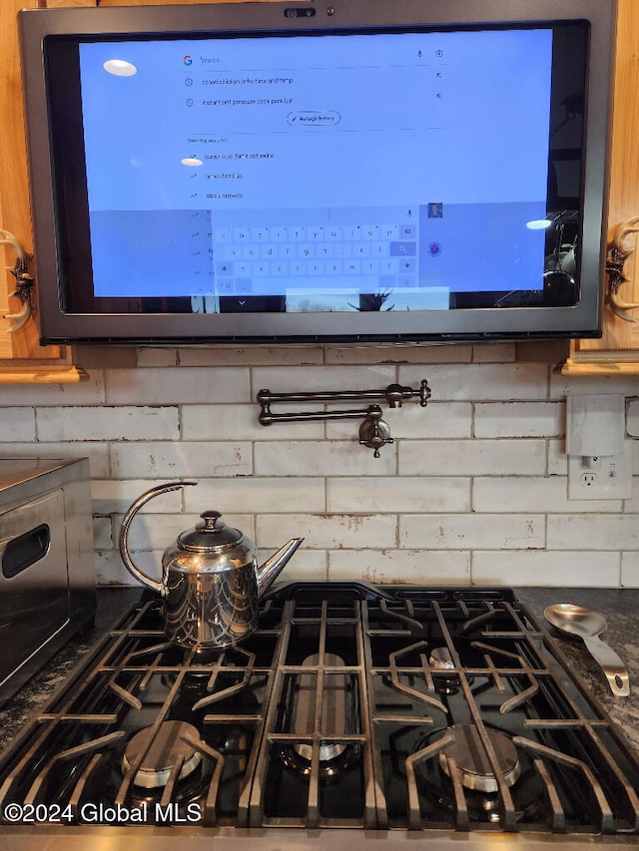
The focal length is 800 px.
For the kettle handle at (x=126, y=535), the width is 0.1 metres.
From one end to the other, the pot filler faucet is roughly 0.3 metres.
Width-wise, the stainless steel tea kettle comes in at 0.3 metres.
From the image, the width of the burner cap at (x=479, y=759) is estimated at 0.1 metres.
The distance from the camera to the burner cap at (x=479, y=759) comes out to 1.1 metres.
